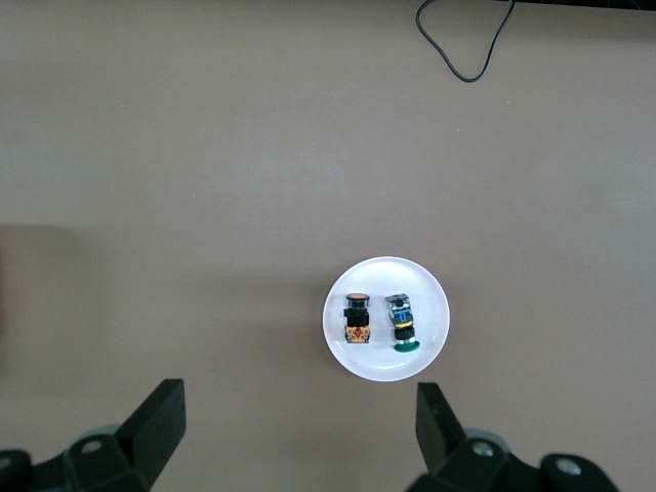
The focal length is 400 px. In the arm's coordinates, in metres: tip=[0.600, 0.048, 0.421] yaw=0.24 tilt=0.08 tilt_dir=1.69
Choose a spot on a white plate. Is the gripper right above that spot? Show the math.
White plate: at (381, 277)
Where the gripper would land: (318, 276)
Offset right in the picture ≈ 0.094 m
Offset up in the picture ≈ -0.002 m
Picture right, in the arm's axes = (cos(yaw), sin(yaw)) = (cos(0.24), sin(0.24)) = (0.971, 0.238)
Picture up, in the arm's axes = (-sin(yaw), cos(yaw)) = (-0.238, 0.971)
Move = offset right × picture right + offset up × picture up = 0.094 × (0.971, 0.238) + (-0.002) × (-0.238, 0.971) = (0.092, 0.020) m
New position = tip + move = (0.600, 0.048) + (0.092, 0.020) = (0.692, 0.068) m
Length of the move = √(0.092² + 0.020²) = 0.094 m
Lined up (within 0.02 m)? 0.094 ≥ 0.02, so no
